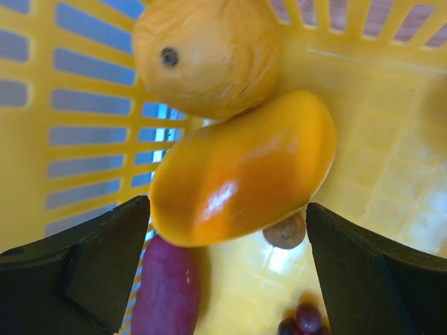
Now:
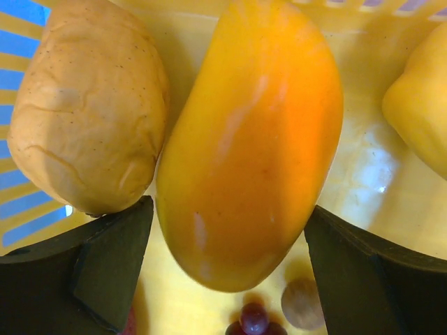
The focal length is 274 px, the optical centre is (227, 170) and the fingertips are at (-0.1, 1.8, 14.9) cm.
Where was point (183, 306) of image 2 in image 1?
[242, 293]
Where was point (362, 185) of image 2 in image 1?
[434, 210]
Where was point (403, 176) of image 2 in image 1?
out of view
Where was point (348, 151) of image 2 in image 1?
[423, 177]
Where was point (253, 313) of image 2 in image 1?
[308, 312]
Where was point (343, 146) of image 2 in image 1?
[417, 171]
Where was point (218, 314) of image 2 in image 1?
[273, 307]
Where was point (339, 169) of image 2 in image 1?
[409, 192]
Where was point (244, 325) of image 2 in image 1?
[299, 321]
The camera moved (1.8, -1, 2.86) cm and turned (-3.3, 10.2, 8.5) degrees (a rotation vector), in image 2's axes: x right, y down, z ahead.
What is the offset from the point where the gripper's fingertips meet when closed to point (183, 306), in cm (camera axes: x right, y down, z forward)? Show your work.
In image 1: (242, 293)
Lens distortion: small
Without the rotation = (242, 293) rotated by (3.3, -10.2, -8.5) degrees = (210, 275)
Shift in y = 275 - 306 = -31 px
Pixels from centre = 275 - 170 = 105 px
Depth = (focal length * move down - pixels from centre * move ahead) / shift = (274 * (-1) - 105 * 2.86) / (-31) = (-274 - 300.3) / (-31) = -574.3 / (-31) = 18.5 cm
Right of the camera = (x - centre x) * depth / focal length = (183 - 227) * 18.5 / 274 = -3.0 cm
Down from the camera = (y - centre y) * depth / focal length = (306 - 170) * 18.5 / 274 = 9.2 cm
From the fingertips = (right, down, depth) - fingertips = (-3.0, 9.2, 18.5) - (-0.1, 1.8, 14.9) = (-2.9, 7.4, 3.6) cm
Between the fingers? no
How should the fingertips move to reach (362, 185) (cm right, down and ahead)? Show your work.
In image 1: (434, 210)
Lens distortion: small
Without the rotation = (434, 210) rotated by (3.3, -10.2, -8.5) degrees = (367, 166)
Shift in y = 166 - 185 = -19 px
Pixels from centre = 166 - 170 = -4 px
Depth = (focal length * move down - pixels from centre * move ahead) / shift = (274 * (-1) - (-4) * 2.86) / (-19) = (-274 - (-11.44)) / (-19) = -262.56 / (-19) = 13.8 cm
Right of the camera = (x - centre x) * depth / focal length = (362 - 227) * 13.8 / 274 = 6.8 cm
Down from the camera = (y - centre y) * depth / focal length = (185 - 170) * 13.8 / 274 = 0.8 cm
From the fingertips = (right, down, depth) - fingertips = (6.8, 0.8, 13.8) - (-0.1, 1.8, 14.9) = (6.9, -1.0, -1.1) cm
Between the fingers? no
